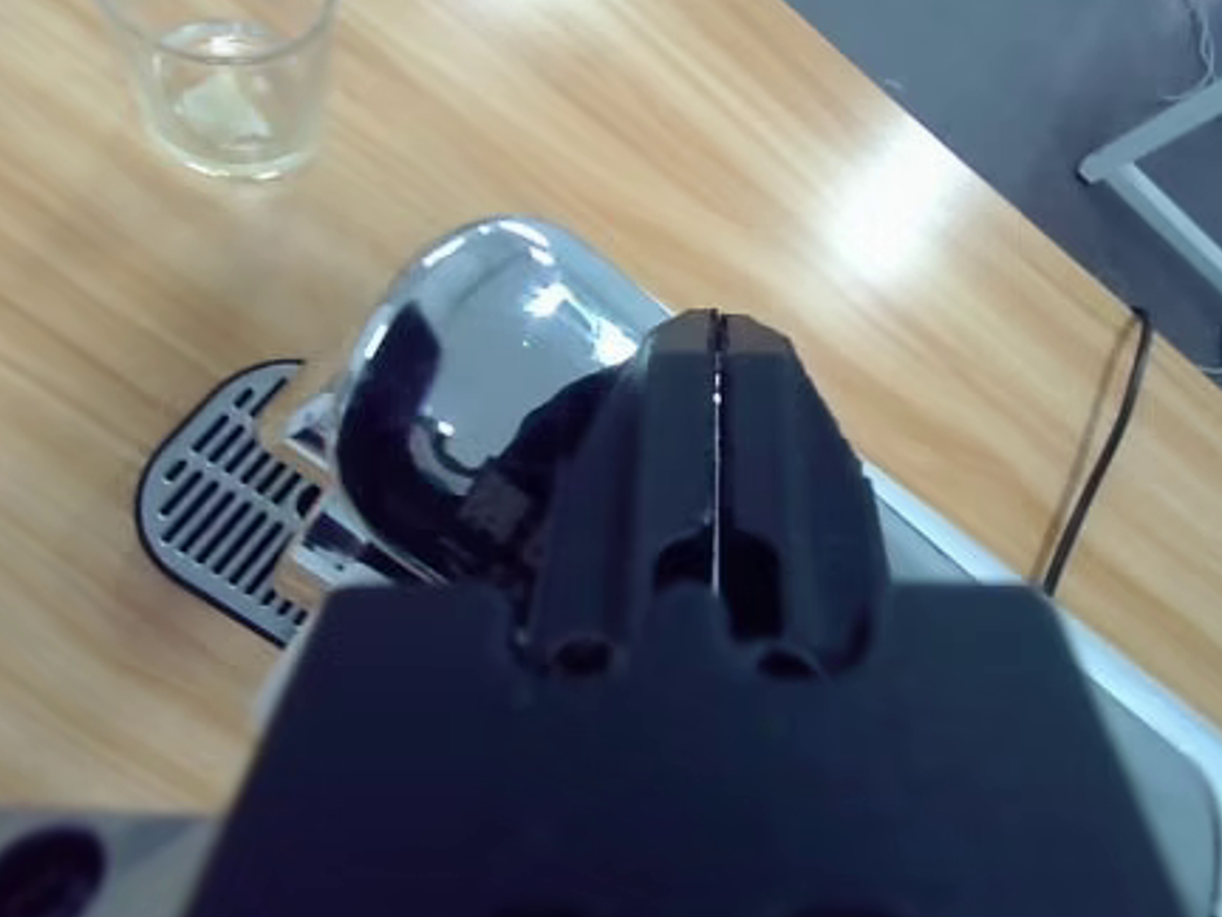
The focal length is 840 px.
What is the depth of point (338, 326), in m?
0.33
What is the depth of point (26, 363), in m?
0.28
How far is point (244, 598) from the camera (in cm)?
26.8
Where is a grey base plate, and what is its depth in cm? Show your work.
Position in the image: (222, 502)
Endpoints: (217, 603), (238, 375)
Span in pixels = √((238 - 217)² + (603 - 375)²) = 229 px
True span ≈ 7.4 cm
Distance from the camera = focal length · true span / span in pixels = 840 · 7.4 / 229 = 27.1 cm
